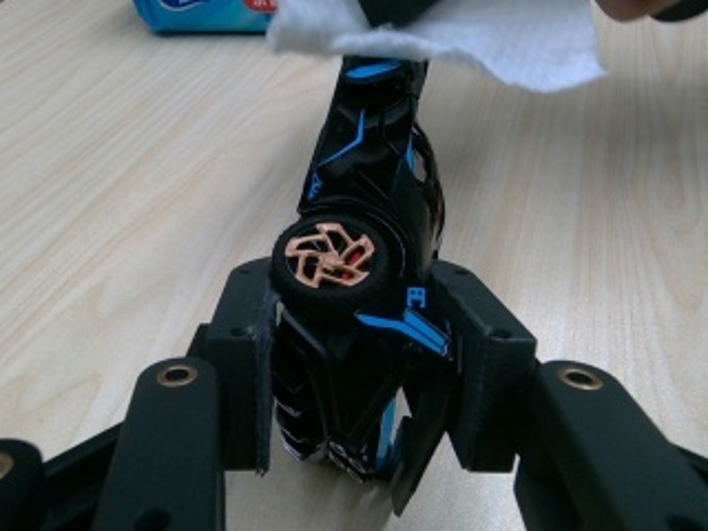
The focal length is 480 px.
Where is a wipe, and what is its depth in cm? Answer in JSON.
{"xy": [521, 38], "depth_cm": 14.8}
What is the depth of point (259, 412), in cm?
7.2
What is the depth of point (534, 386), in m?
0.068
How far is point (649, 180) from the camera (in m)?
0.199
